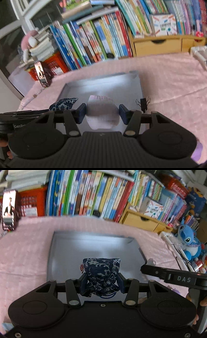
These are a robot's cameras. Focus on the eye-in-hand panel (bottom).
Comparing how far the navy floral pouch at pixel <102, 271> and the grey tray at pixel <67, 252> are from the camera, the farther is the grey tray.
From the viewpoint of this photo, the pink-covered table at pixel <23, 250> is twenty-two centimetres away.
The distance from the camera to pixel <74, 189> is thirty-three centimetres.
The pink-covered table at pixel <23, 250> and the grey tray at pixel <67, 252> sit about fifteen centimetres from each other.
